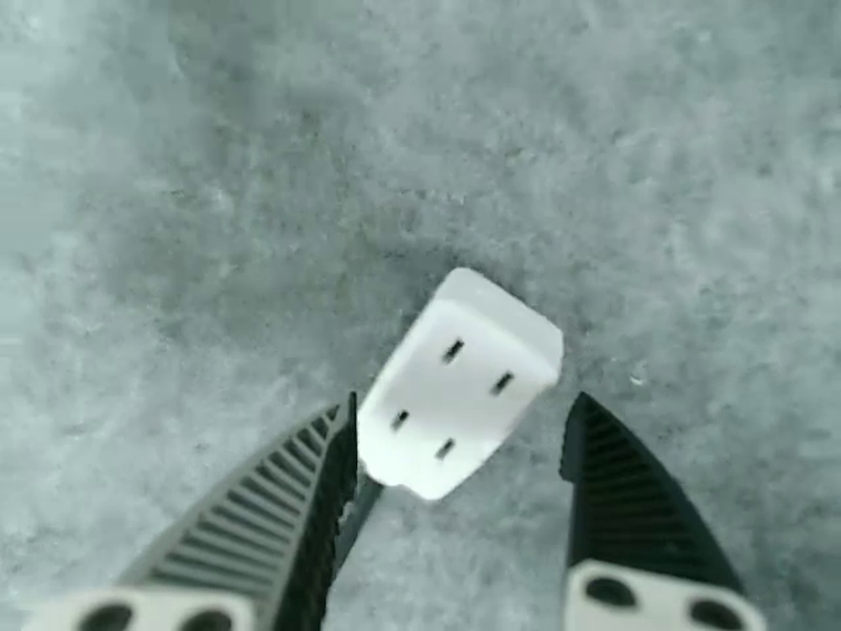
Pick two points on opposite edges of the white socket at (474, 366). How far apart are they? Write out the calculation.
True size ≈ 5.2 cm
Edge pixels: (392, 485), (519, 302)
Size in pixels = √((519 - 392)² + (485 - 302)²) = 223 px
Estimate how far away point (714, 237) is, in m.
0.12
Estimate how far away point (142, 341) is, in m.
0.14
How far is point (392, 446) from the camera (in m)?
0.14
